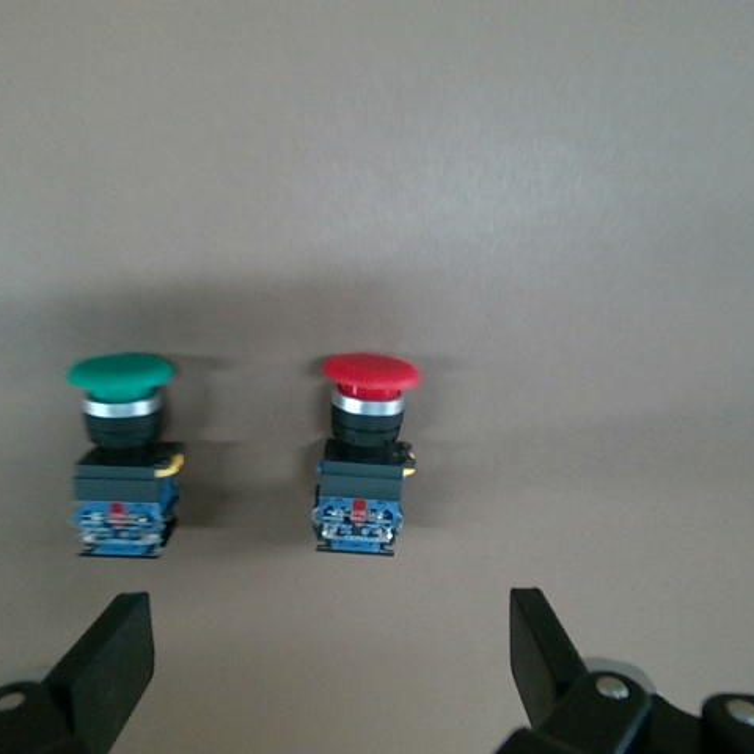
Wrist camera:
For the fingers to line up with the green button, the hand should shift 8.5 centimeters left.
The approach depth from the fingertips to the green button is about 7.7 centimeters.
The gripper's vertical error to the green button, expressed in its own frame, is 5.2 centimeters up.
